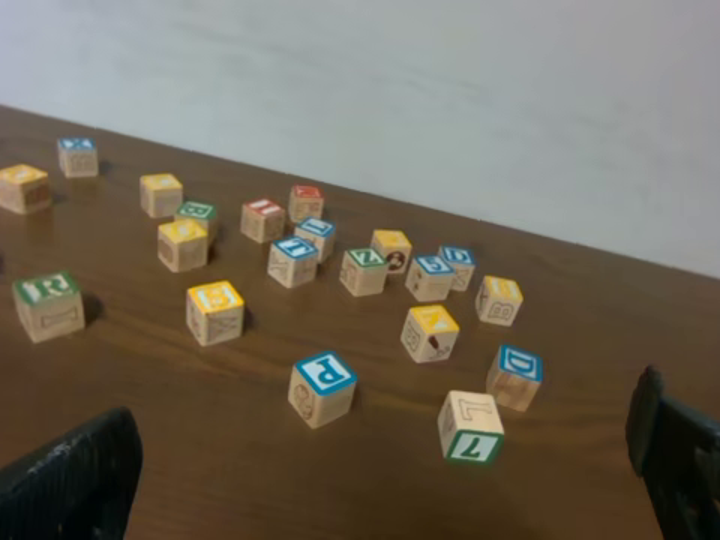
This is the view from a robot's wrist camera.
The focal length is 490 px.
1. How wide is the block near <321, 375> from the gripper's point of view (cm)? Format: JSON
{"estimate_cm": 4.4}
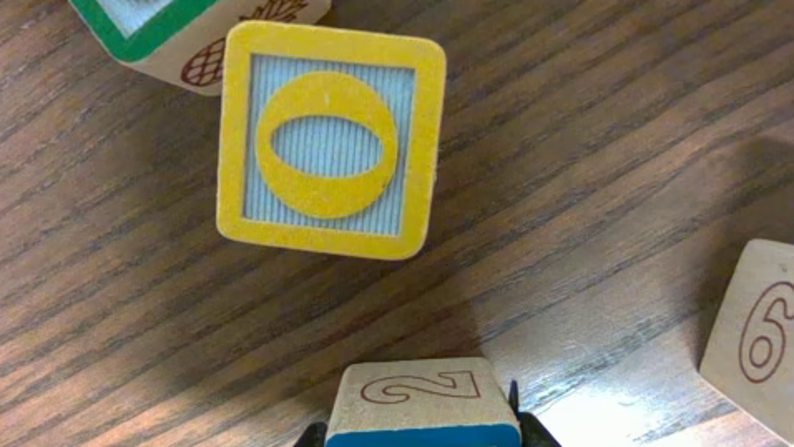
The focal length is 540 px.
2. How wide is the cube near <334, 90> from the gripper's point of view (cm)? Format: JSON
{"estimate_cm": 2.9}
